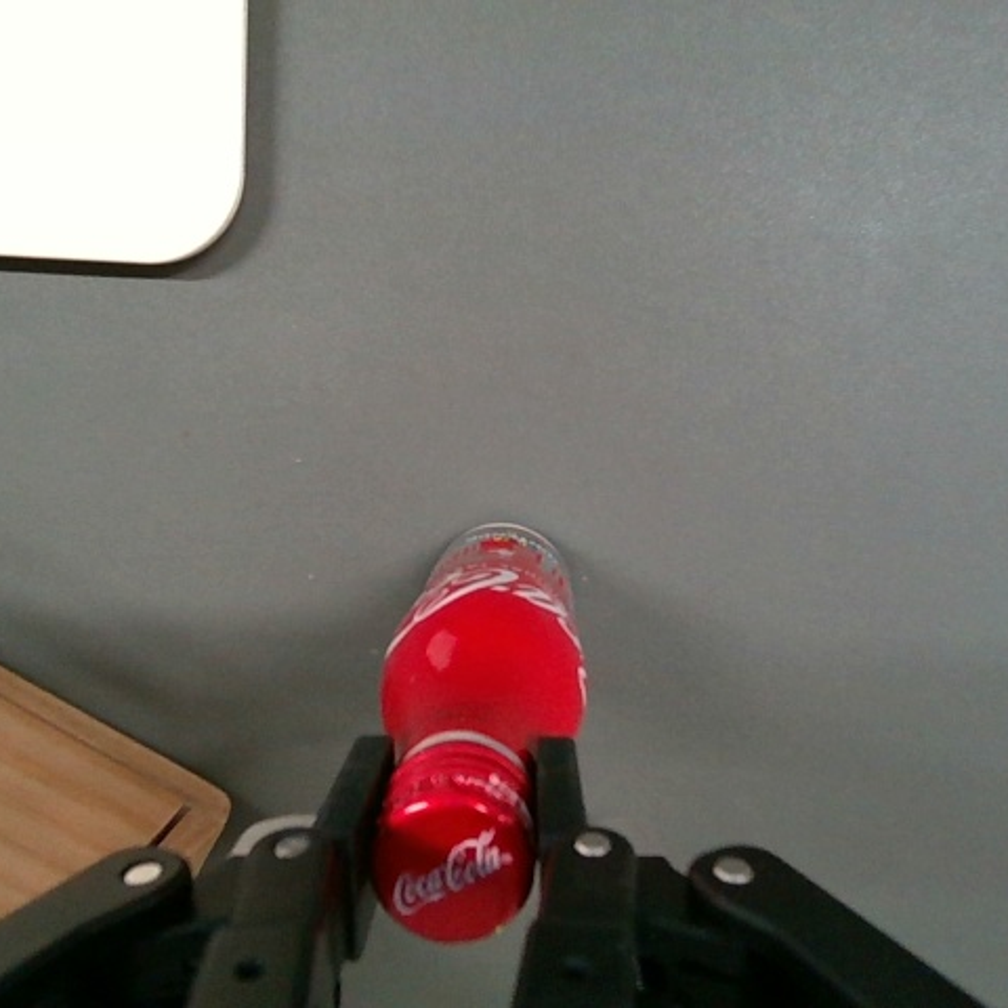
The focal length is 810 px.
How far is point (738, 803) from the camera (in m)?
0.333
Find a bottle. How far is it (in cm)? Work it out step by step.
Position in the image: (481, 673)
Opposite edges: (385, 727), (572, 736)
Size in pixels = √((572 − 385)² + (736 − 727)²) = 187 px
Actual size ≈ 4.0 cm
Depth = focal length × actual size ÷ size in pixels = 810 × 4.0 ÷ 187 = 17.3 cm
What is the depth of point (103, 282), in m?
0.306
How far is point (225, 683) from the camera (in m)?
0.329
